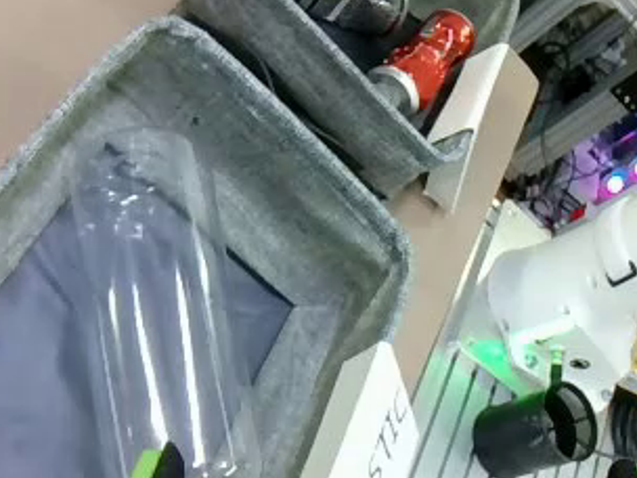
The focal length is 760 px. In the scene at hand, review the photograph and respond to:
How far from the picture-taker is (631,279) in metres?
0.605

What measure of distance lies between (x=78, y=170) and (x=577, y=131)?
2.967 ft

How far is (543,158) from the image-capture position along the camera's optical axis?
1.170 meters

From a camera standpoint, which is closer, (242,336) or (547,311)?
(242,336)

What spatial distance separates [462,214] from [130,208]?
0.864ft

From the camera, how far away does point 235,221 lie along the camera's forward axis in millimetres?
443

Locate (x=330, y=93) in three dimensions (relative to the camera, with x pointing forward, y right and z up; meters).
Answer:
(0.430, 0.006, 0.083)

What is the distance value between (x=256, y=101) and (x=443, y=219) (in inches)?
8.81

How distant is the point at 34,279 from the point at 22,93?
131 mm

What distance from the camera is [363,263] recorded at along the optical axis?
42.8cm

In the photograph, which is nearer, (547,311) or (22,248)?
(22,248)

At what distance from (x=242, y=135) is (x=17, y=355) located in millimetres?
166

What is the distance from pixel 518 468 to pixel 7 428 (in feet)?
1.513

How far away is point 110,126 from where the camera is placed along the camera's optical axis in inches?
16.94

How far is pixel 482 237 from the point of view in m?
0.739

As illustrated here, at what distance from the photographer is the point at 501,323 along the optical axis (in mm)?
683

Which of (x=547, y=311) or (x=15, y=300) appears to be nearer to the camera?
(x=15, y=300)

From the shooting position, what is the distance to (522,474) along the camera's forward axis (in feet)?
2.145

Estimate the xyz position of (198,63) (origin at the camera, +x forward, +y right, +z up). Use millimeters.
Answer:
(390, -63, 92)

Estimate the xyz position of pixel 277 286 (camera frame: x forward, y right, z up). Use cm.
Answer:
(45.3, -2.4, -2.8)

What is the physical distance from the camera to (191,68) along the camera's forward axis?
394 millimetres
